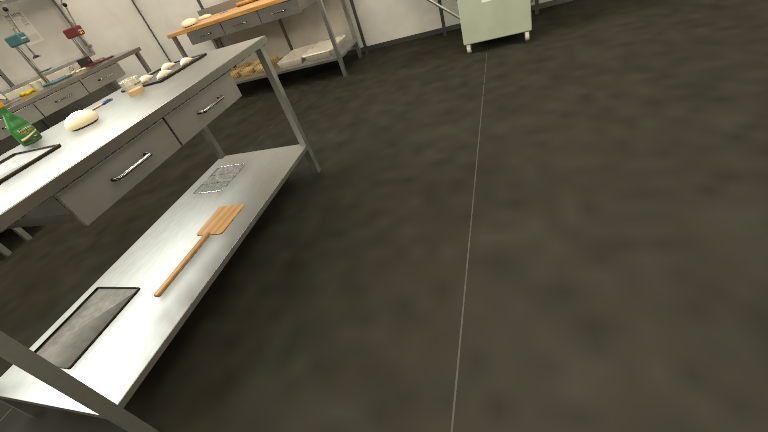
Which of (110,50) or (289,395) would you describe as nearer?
(289,395)

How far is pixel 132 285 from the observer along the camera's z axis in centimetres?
178.9

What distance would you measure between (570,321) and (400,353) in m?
0.596

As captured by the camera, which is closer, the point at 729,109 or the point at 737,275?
the point at 737,275

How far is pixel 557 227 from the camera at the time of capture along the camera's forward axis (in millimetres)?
1599

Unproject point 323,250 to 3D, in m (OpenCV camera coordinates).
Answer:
(-0.314, 0.179, 1.933)

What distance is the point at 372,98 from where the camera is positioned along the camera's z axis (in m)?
3.412

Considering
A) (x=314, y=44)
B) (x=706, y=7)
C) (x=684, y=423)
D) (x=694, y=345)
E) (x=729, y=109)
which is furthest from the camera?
(x=314, y=44)

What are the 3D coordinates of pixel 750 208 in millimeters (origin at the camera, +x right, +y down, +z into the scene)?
(1376, -28, 1400)

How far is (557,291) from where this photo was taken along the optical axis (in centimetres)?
136.5

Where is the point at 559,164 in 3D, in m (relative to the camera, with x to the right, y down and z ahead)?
(0.904, -0.265, 1.919)

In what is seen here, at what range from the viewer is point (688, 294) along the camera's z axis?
1220 mm

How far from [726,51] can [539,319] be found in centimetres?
230.6

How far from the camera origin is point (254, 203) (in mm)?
2066

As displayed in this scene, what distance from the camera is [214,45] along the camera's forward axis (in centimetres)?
495.5

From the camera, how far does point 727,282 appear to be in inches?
47.77

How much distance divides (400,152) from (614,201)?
1.299 metres

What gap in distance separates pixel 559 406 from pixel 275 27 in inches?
197.36

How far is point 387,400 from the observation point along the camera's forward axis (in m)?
1.236

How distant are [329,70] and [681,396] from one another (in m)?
4.464

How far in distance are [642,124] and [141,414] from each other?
2700mm

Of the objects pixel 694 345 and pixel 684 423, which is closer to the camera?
pixel 684 423

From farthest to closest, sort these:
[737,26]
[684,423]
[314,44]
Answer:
[314,44], [737,26], [684,423]
